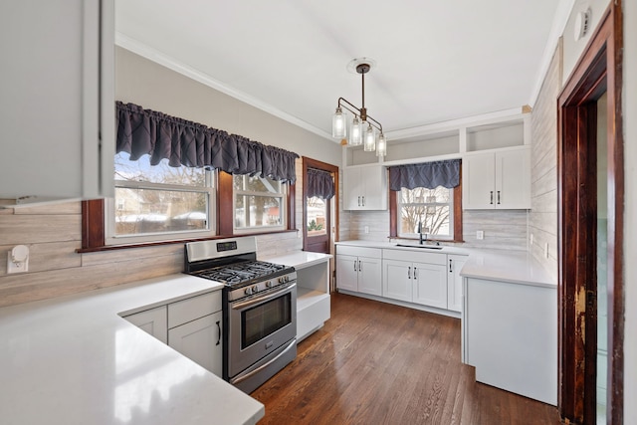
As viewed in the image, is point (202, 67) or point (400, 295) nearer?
point (202, 67)

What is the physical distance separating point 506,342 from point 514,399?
0.37 m

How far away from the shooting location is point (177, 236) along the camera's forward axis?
2.30 m

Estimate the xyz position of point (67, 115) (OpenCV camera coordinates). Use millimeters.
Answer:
(-369, -142, 404)

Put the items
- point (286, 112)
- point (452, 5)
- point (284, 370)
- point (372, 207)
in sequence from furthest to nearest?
point (372, 207) > point (286, 112) > point (284, 370) > point (452, 5)

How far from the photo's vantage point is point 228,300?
1875 millimetres

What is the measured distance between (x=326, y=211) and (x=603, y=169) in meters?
3.05

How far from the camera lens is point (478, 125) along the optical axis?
11.1 ft

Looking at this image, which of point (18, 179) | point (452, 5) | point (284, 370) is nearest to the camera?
point (18, 179)

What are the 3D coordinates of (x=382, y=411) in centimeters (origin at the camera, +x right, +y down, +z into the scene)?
(43, 132, 182)

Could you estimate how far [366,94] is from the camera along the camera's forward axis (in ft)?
8.94

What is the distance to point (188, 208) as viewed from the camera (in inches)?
95.2

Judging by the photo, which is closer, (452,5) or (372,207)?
(452,5)

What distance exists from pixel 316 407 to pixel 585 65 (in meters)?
2.43

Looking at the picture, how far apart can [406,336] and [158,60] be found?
10.9 feet

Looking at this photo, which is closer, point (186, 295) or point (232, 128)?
point (186, 295)

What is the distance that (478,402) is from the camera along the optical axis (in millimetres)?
1908

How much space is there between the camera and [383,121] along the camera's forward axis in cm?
355

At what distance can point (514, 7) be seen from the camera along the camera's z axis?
160cm

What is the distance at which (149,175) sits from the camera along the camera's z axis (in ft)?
7.07

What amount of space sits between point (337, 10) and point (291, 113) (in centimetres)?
171

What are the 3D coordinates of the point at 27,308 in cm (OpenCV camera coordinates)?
(-155, 51, 147)

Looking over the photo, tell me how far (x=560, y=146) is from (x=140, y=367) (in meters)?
2.44
